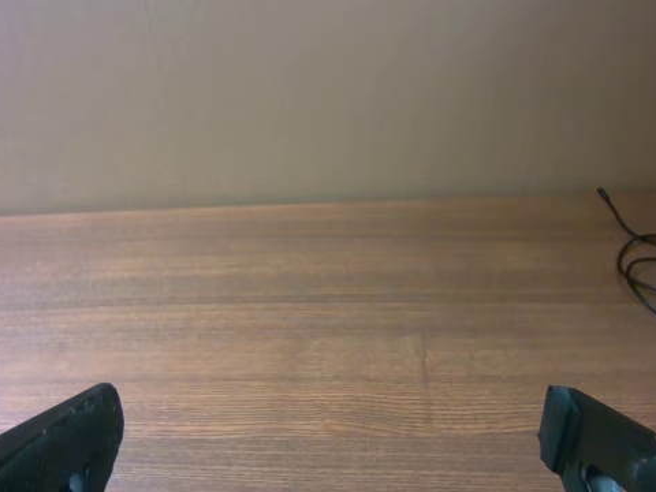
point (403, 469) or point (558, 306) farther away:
point (558, 306)
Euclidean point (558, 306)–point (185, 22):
523 mm
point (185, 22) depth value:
537 mm
